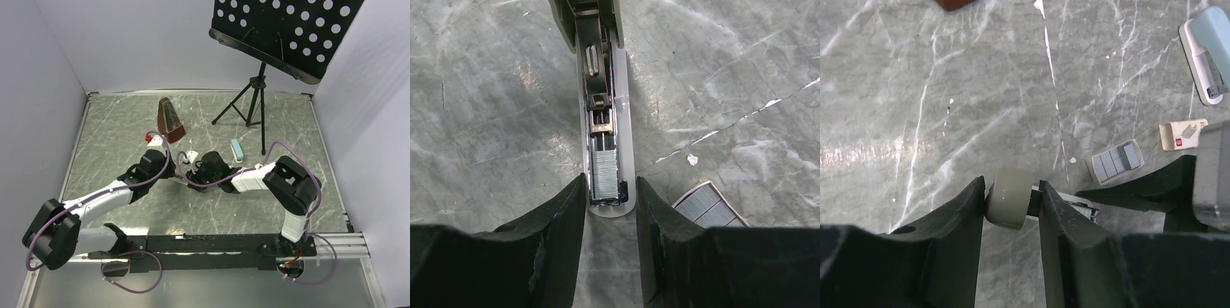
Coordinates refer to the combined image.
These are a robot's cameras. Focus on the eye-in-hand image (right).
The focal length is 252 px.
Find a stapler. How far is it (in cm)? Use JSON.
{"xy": [1212, 39], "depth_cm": 27.5}
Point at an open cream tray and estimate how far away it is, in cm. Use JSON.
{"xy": [1115, 161], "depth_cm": 25.7}
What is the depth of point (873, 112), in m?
0.20
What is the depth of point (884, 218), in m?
0.20
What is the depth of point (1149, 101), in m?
0.28
